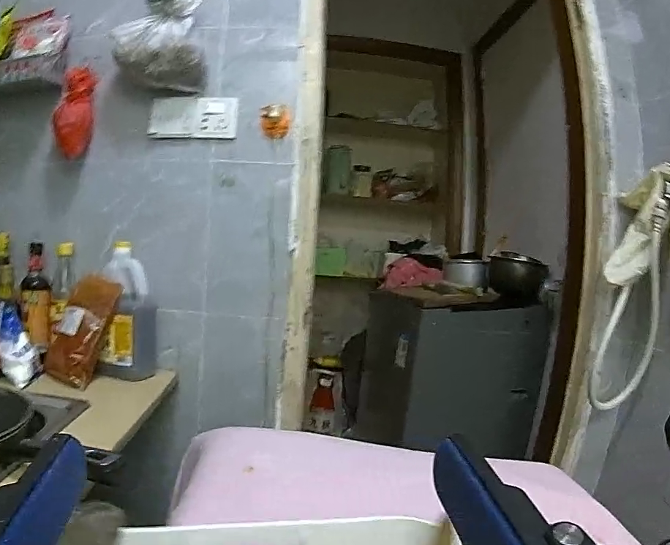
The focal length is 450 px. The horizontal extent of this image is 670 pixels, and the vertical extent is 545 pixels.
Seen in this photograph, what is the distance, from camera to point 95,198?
79.4cm

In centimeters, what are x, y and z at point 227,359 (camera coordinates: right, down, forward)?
(-20.9, 16.9, 84.7)

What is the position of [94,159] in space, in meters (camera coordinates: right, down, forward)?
(-0.470, -0.240, 0.790)

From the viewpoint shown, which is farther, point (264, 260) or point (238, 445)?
point (264, 260)

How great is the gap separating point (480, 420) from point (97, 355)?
1120mm

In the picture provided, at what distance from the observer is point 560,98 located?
131.0cm

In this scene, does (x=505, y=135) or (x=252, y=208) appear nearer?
(x=252, y=208)

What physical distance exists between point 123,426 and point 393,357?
101.5cm

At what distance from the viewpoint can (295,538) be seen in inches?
7.78

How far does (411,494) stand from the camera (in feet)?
1.448

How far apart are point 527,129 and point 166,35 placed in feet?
4.449

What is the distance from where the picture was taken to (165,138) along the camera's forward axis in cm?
80.8

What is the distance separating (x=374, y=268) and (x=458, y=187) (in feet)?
1.897

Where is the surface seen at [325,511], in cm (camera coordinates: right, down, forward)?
(-0.2, 22.8, 39.0)

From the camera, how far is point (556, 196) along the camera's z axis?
1368mm

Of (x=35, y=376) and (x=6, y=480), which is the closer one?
(x=6, y=480)

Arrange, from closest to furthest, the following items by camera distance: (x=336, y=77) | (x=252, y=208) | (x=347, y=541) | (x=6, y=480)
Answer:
1. (x=347, y=541)
2. (x=6, y=480)
3. (x=252, y=208)
4. (x=336, y=77)

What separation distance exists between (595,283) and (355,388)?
3.719 ft

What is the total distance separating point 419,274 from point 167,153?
133.7 centimetres

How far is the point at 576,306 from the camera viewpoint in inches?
39.57

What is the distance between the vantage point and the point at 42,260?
77.8cm

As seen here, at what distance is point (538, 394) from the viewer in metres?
1.348

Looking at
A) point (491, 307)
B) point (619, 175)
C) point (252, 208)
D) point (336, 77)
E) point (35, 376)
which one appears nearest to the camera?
point (35, 376)
